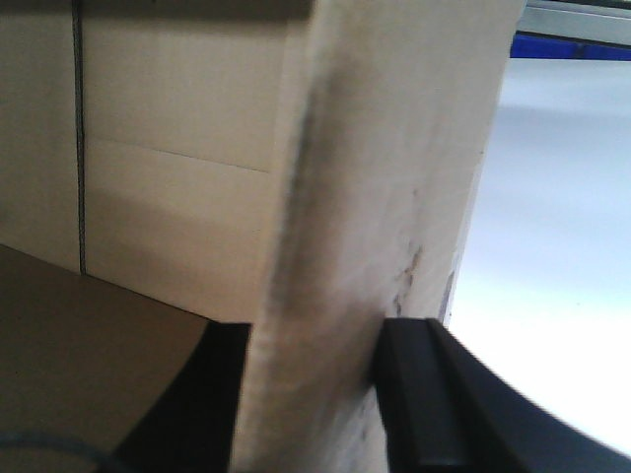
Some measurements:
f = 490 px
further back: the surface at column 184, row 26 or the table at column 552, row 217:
the table at column 552, row 217
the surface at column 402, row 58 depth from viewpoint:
8.5 cm
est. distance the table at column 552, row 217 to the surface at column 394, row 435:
44.0 cm
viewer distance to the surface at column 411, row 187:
11.1 cm
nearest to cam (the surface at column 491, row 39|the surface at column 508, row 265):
the surface at column 491, row 39
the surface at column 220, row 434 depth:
7.5 cm
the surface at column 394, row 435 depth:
8.3 cm
